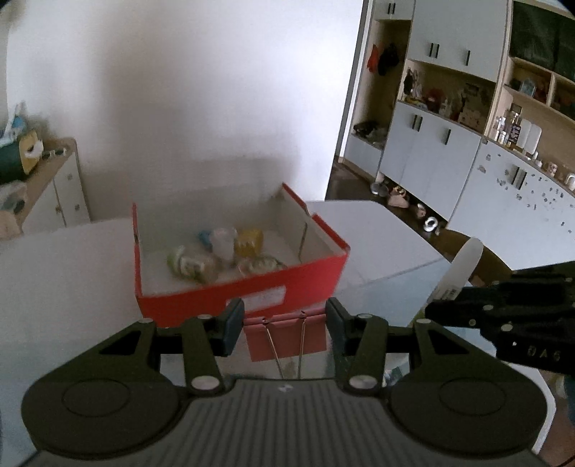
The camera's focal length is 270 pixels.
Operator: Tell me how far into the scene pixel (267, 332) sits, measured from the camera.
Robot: 14.1cm
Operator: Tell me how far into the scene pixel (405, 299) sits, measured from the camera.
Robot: 43.2cm
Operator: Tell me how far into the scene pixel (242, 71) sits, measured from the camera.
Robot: 94.8cm
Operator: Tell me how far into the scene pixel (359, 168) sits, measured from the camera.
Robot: 286.8cm
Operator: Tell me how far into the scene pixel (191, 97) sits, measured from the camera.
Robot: 93.2cm
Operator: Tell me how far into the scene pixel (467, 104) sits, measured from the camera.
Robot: 169.7cm
